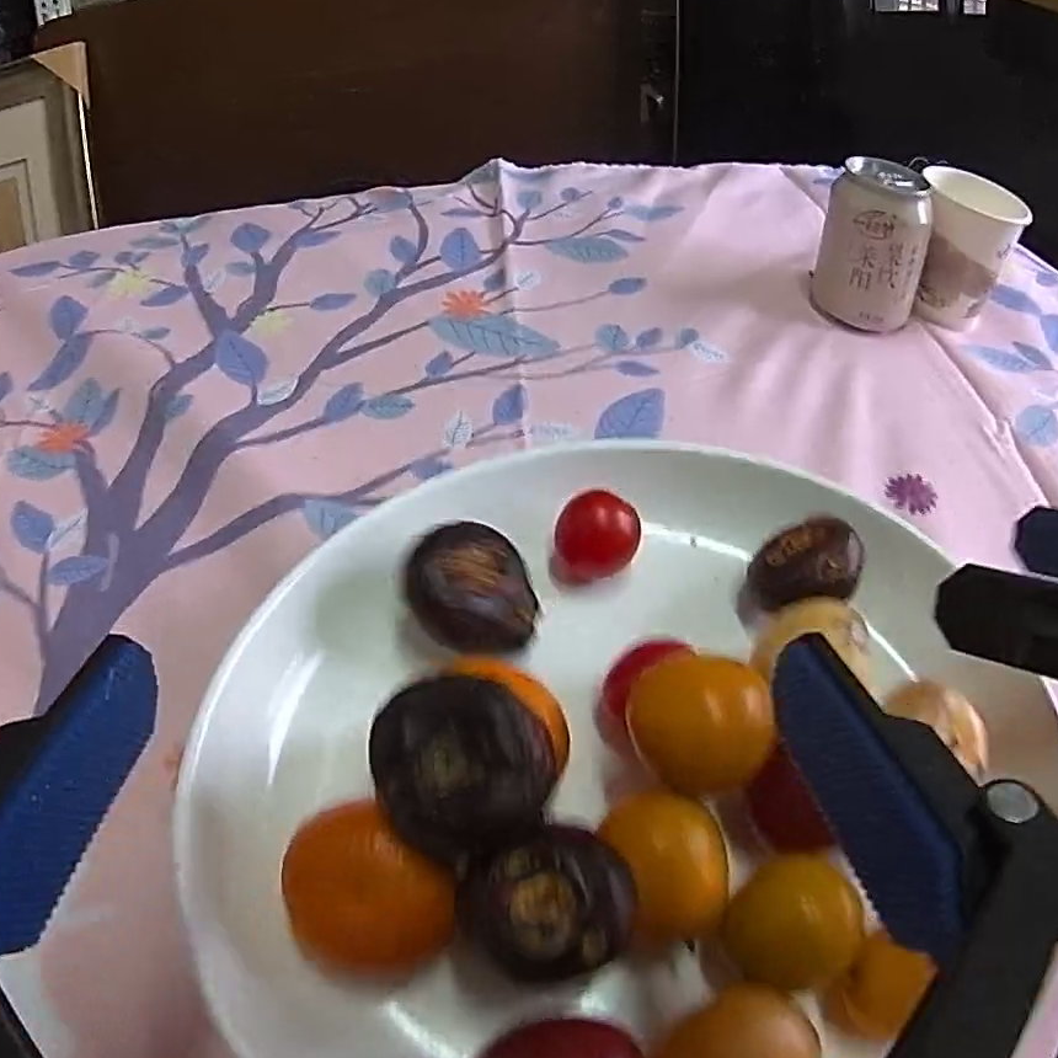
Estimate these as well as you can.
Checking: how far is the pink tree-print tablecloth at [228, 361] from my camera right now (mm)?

385 mm

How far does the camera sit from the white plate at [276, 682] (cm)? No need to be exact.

21 cm

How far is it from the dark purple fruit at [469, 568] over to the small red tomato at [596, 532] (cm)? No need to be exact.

5 cm

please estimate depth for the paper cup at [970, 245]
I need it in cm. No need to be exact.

36 cm

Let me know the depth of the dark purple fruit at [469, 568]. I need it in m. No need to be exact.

0.22 m

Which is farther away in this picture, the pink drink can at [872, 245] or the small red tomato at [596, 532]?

the pink drink can

